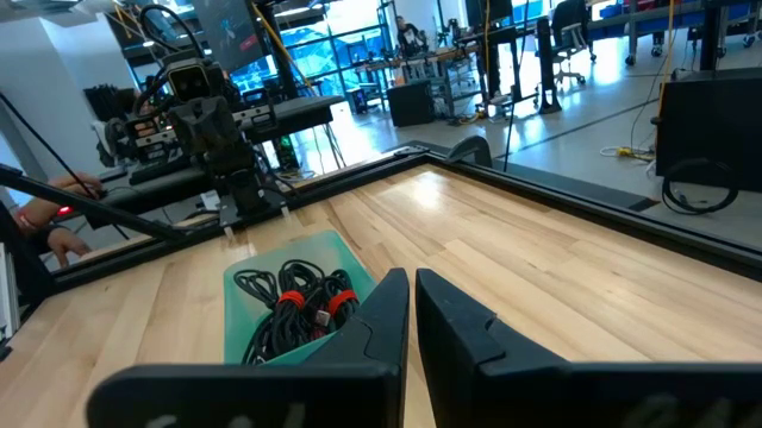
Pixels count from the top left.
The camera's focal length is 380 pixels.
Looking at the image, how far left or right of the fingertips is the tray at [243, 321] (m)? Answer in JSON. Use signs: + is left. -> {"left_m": 0.132}
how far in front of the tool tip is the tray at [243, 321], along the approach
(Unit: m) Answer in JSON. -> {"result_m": 0.193}
